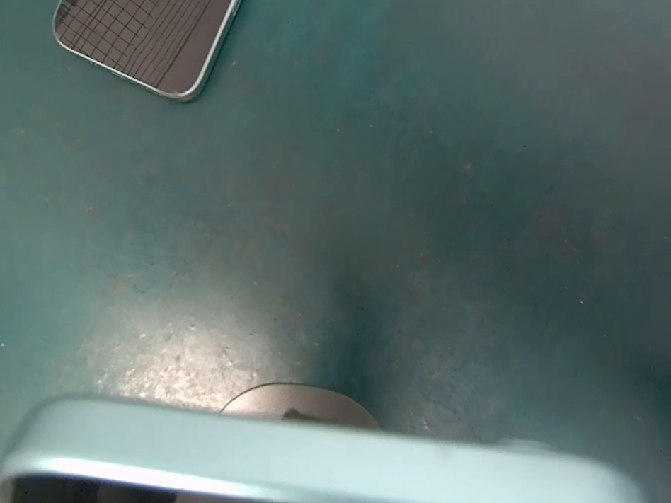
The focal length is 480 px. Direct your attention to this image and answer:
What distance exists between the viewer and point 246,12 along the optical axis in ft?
0.67

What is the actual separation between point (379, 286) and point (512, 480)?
0.522 ft

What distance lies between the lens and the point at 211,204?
0.668ft

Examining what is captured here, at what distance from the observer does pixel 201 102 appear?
0.667ft

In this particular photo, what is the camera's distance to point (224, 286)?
20.4 cm

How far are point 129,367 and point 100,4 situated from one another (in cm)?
14.8

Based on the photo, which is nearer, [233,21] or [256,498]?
[256,498]

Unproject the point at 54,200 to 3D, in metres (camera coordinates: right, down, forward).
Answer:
(-0.123, -0.021, 0.202)

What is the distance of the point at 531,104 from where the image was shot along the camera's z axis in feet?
0.68

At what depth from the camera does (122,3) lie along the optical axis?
0.645ft

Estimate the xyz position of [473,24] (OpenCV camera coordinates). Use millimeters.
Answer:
(60, -94, 206)

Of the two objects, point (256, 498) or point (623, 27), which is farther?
point (623, 27)

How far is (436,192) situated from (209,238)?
9.9cm

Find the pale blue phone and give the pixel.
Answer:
(308, 462)

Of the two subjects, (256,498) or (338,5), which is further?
(338,5)

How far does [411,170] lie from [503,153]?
1.57 inches

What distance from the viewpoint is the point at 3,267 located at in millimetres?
201

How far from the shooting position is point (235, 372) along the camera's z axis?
20.4 centimetres
